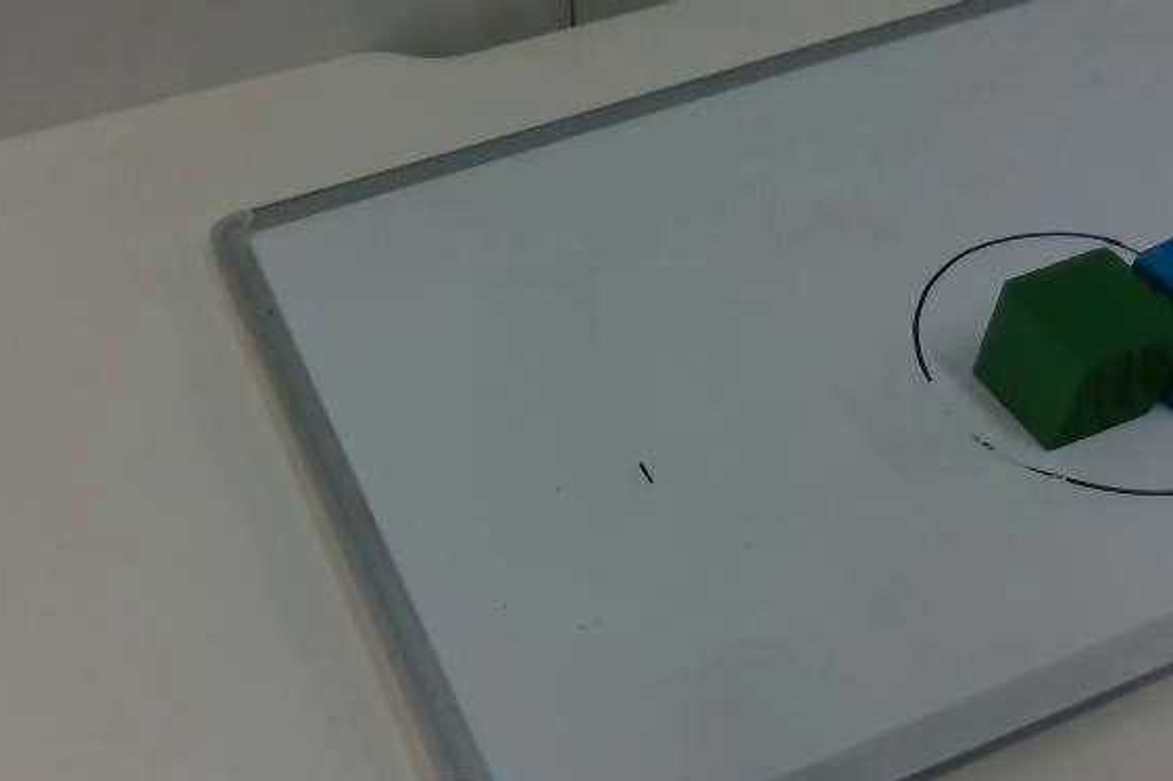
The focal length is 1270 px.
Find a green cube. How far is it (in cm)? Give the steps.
Location: (1078, 344)
Opposite edges: (1049, 268), (1105, 429)
Span in pixels = sqrt((1105 - 1049)^2 + (429 - 268)^2) = 170 px
True span: about 6.6 cm
Distance from the camera = focal length * true span / span in pixels = 1270 * 6.6 / 170 = 49.3 cm
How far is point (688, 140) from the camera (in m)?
0.64
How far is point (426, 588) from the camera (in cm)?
47.1
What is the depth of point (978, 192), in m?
0.61
